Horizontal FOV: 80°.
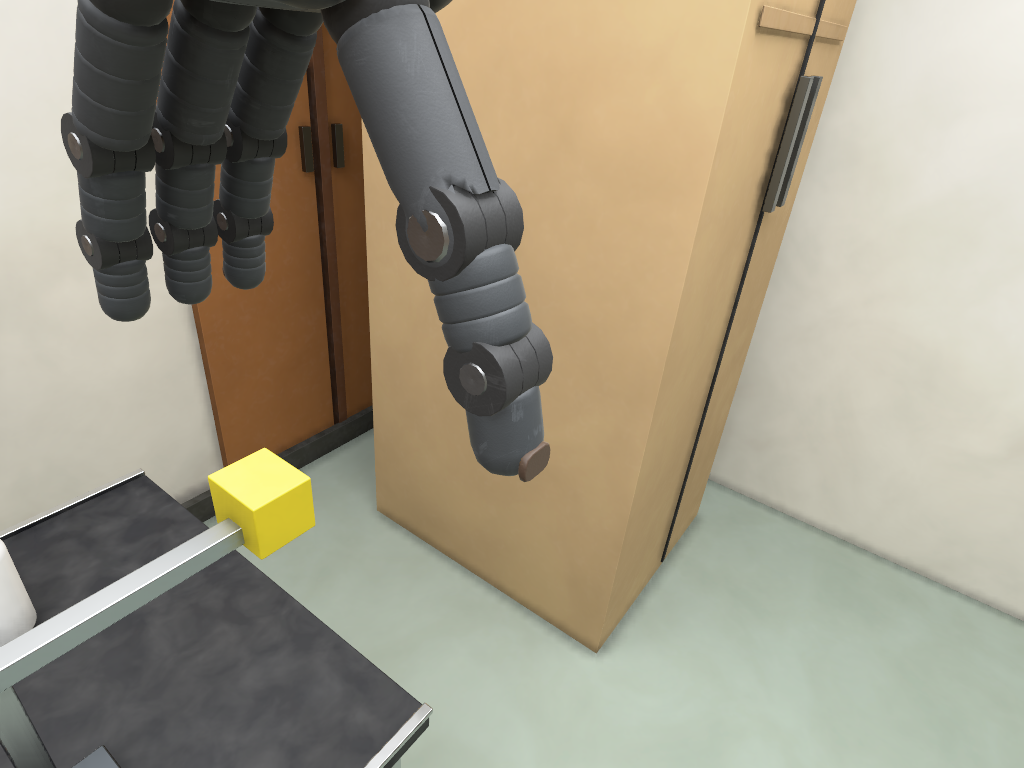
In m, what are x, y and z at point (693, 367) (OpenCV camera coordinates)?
(0.426, -0.039, 1.442)

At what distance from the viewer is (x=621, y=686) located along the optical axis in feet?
5.37

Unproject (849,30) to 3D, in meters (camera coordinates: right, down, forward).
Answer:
(0.909, -0.952, 1.655)

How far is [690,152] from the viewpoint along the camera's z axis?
41.94 inches

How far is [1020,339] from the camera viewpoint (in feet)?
5.52

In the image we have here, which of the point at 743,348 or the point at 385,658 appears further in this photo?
the point at 743,348

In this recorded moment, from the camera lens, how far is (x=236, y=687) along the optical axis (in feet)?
2.19

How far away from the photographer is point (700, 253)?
3.856 ft

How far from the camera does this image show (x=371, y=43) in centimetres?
12.5

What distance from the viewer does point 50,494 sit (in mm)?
1655

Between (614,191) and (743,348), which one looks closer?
(614,191)

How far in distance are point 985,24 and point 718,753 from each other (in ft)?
6.21

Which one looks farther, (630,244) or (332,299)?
(332,299)

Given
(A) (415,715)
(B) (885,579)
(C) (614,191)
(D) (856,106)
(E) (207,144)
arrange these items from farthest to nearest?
(B) (885,579), (D) (856,106), (C) (614,191), (A) (415,715), (E) (207,144)

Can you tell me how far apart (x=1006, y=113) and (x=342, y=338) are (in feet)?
6.76

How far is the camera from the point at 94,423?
1681 millimetres

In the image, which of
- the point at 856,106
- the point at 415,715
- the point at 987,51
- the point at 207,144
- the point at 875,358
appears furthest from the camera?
the point at 875,358

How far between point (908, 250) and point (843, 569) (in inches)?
41.57

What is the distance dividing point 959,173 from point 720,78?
106.1 centimetres

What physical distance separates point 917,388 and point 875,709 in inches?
36.47

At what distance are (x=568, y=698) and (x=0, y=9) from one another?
1.99m

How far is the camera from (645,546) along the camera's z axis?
172.7 cm

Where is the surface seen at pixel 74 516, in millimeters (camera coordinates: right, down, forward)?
(-612, 185, 860)
